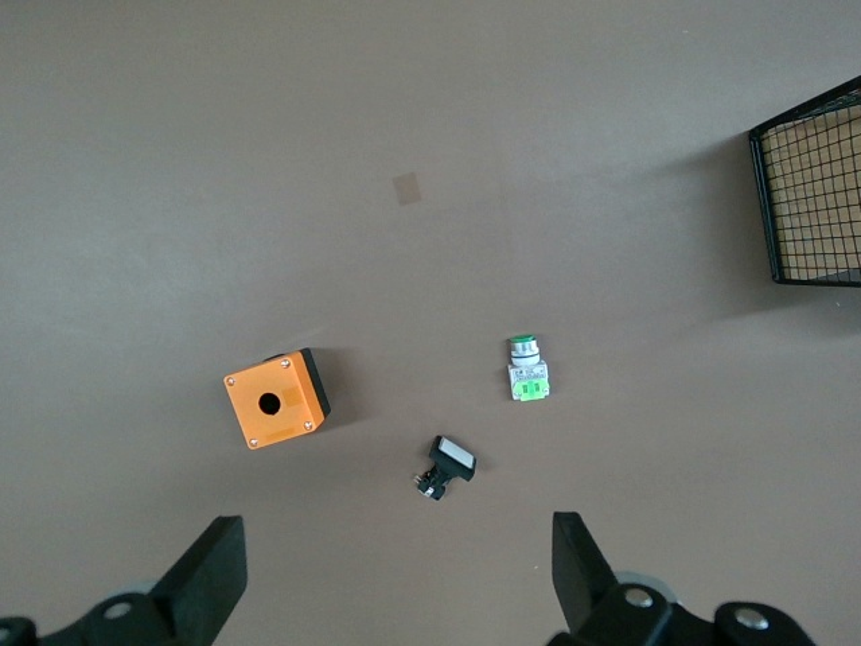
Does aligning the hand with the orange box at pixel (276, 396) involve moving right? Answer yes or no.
no
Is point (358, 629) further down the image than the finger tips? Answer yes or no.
yes
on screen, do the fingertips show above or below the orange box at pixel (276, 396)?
below
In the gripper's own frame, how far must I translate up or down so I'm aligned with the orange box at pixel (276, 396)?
down by 3.3 centimeters
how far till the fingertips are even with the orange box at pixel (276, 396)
around 34.0 centimeters
